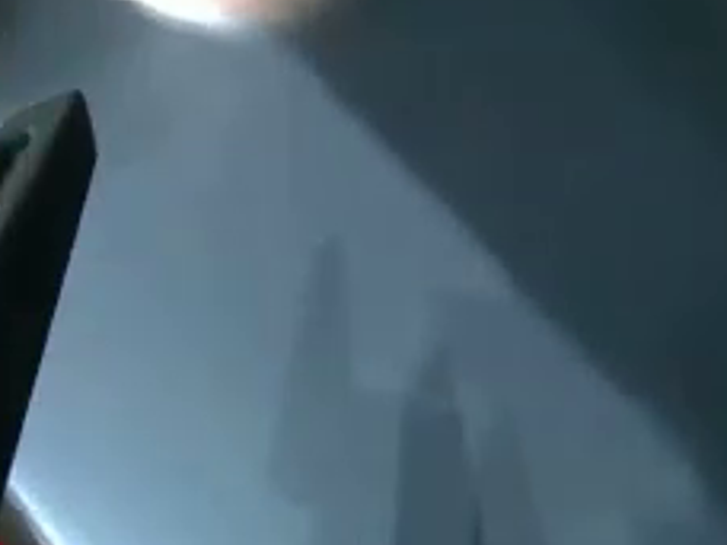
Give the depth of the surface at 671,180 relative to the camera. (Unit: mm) That's 291 mm.
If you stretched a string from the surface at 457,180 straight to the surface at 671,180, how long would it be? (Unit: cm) It comes to 6.0 cm.
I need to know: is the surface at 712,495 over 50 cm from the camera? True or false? False
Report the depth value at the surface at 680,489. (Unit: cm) Looks like 26.2 cm.
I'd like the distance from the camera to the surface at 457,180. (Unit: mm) That's 293 mm.
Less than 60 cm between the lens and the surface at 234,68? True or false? True
